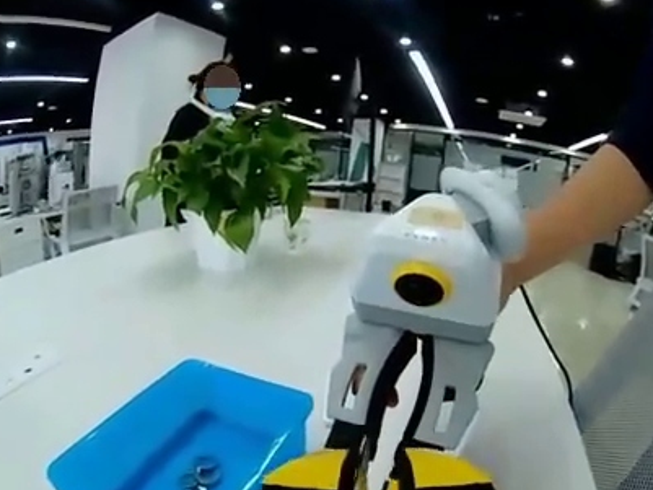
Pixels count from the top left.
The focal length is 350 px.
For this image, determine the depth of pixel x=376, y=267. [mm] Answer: 155 millimetres
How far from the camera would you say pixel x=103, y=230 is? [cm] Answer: 230.1 centimetres
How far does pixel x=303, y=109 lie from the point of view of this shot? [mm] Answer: 5252 millimetres
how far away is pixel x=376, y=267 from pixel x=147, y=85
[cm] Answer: 339.1 centimetres
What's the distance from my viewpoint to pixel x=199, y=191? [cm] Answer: 57.8 centimetres
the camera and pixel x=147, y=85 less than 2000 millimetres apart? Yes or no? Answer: no
